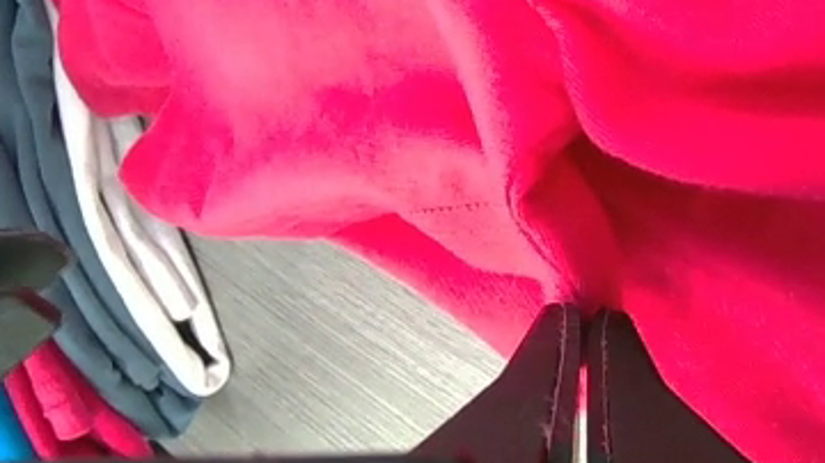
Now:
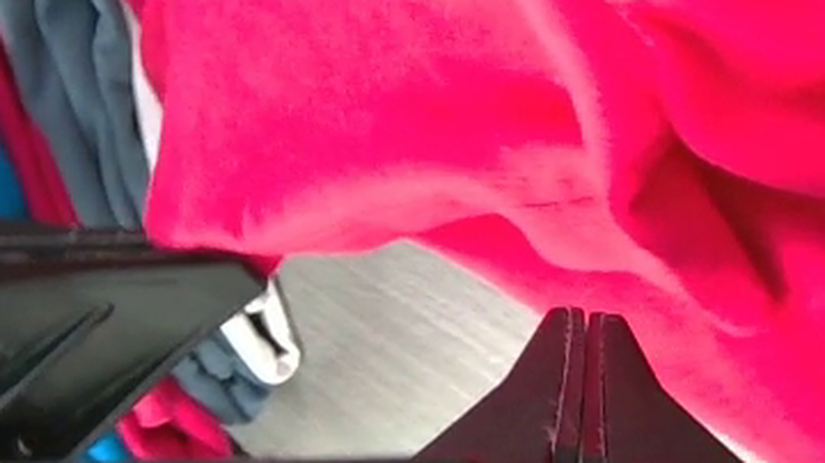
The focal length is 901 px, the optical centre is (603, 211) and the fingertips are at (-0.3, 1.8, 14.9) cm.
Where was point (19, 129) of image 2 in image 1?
out of view
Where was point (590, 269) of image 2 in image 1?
[503, 272]
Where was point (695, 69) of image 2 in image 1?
[601, 55]
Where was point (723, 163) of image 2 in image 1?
[626, 155]
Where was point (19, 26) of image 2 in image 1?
out of view
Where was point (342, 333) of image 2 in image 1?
[272, 343]
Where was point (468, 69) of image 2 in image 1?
[388, 59]
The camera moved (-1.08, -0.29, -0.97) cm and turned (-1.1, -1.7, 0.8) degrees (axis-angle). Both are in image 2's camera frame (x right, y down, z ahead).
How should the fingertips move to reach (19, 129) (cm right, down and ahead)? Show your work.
Match in image 1: out of view, so can't triangulate
Depth: about 29.8 cm
Right of the camera: about -19.6 cm
Down from the camera: about -2.8 cm
From the fingertips = (right, down, depth) - fingertips = (-19.6, -2.8, 29.8) - (-0.3, 1.8, 14.9) = (-19.3, -4.6, 14.9) cm
Between the fingers? no
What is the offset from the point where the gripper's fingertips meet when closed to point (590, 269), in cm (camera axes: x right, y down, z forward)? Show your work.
Match in image 1: (503, 272)
Lens distortion: small
With the camera's turn undone = (503, 272) rotated by (1.1, 1.7, -0.8) degrees = (531, 256)
Disparity in x = 531 - 590 = -59 px
Pixels from centre = 531 - 603 = -72 px
Depth = (focal length * move right - pixels from centre * move ahead) / disparity = (901 * (-1.08) - (-72) * (-0.97)) / (-59) = (-973.08 - 69.84) / (-59) = -1042.92 / (-59) = 17.7 cm
Right of the camera = (x - centre x) * depth / focal length = (590 - 603) * 17.7 / 901 = -0.3 cm
Down from the camera = (y - centre y) * depth / focal length = (269 - 211) * 17.7 / 901 = 1.1 cm
From the fingertips = (right, down, depth) - fingertips = (-0.3, 1.1, 17.7) - (-0.3, 1.8, 14.9) = (0.0, -0.7, 2.8) cm
Between the fingers? no
